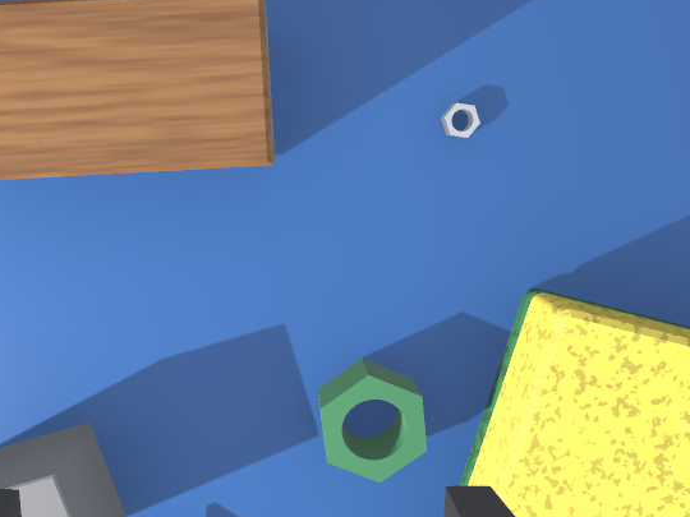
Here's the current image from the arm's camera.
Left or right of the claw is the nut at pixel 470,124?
right

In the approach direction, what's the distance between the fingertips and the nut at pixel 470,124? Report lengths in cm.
9.9

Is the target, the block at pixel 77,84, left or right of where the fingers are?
left

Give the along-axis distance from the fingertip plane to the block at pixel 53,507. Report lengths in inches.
2.6

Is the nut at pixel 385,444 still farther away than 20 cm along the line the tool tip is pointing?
no

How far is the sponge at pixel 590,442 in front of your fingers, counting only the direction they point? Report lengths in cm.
7.0

